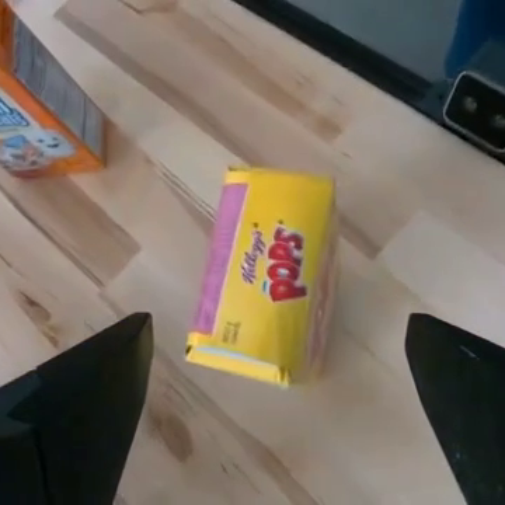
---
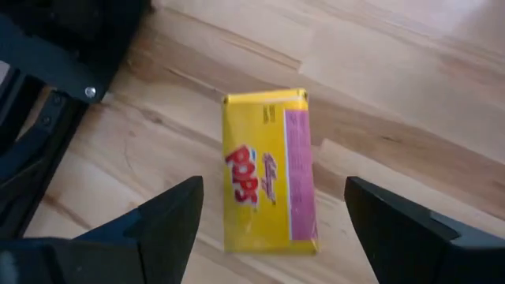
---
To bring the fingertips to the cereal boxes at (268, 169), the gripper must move 0.4 cm left, 0.8 cm up and 0.3 cm forward.
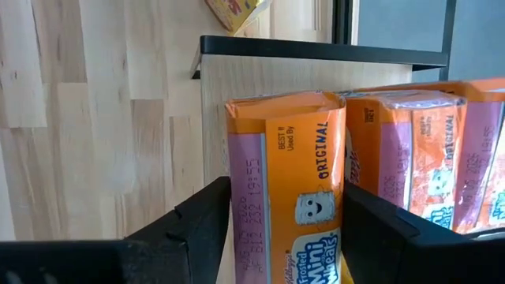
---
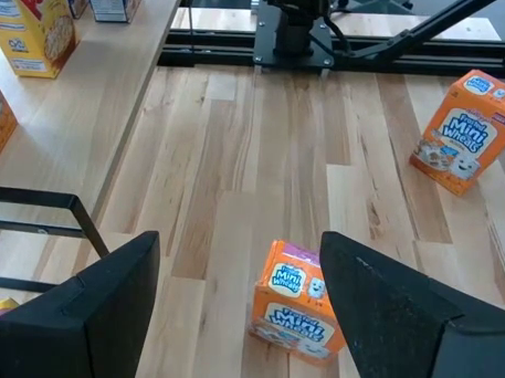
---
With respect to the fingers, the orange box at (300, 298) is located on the right.
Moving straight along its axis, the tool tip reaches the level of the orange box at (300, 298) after 10.4 cm.
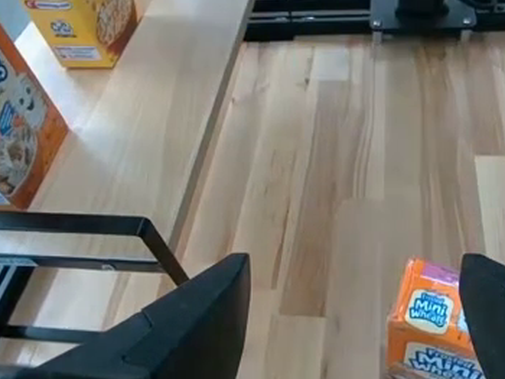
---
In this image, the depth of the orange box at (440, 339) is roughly 24.0 cm.
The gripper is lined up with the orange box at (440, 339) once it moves 5.2 cm right and 9.6 cm down.
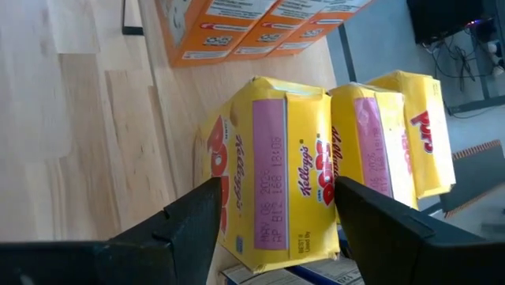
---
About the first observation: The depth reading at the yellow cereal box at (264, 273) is 15.2 cm.
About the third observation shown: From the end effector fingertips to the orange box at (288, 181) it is 2.7 cm.
